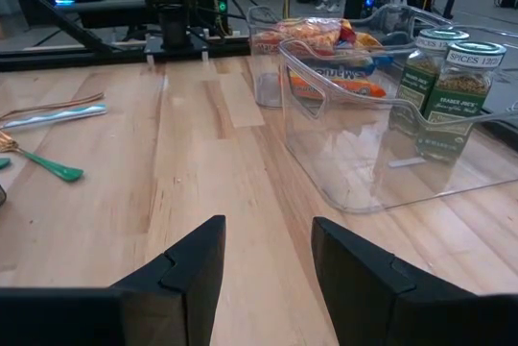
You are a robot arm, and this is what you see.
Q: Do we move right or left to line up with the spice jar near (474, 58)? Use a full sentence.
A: The side of the gripper that the spice jar near (474, 58) is on is the right.
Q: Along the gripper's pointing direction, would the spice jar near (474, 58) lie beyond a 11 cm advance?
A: yep
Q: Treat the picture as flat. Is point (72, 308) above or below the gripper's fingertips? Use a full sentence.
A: Point (72, 308) appears below the gripper's fingertips in the picture.
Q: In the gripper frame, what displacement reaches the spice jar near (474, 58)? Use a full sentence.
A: You'd move 17.7 cm to the right, 5.5 cm up and 17.4 cm forward.
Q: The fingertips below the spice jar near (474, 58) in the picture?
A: Yep.
